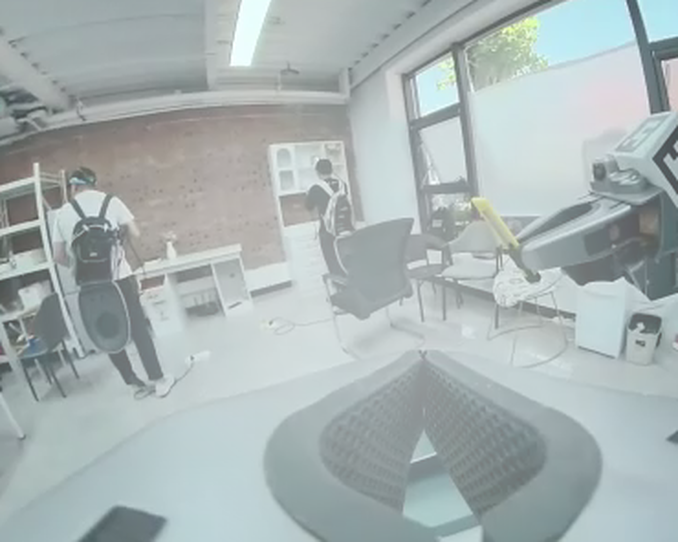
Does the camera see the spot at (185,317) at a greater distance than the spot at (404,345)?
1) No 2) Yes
2) Yes
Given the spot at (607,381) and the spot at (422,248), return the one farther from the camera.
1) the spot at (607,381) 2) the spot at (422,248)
2) the spot at (422,248)
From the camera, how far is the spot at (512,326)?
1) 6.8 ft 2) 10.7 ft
1) 6.8 ft
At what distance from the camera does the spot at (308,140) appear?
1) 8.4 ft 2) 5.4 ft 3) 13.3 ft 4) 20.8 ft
3) 13.3 ft
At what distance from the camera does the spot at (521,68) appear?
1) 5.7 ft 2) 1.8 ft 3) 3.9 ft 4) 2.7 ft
1) 5.7 ft
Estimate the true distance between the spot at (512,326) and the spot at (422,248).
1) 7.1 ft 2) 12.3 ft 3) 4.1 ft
3) 4.1 ft
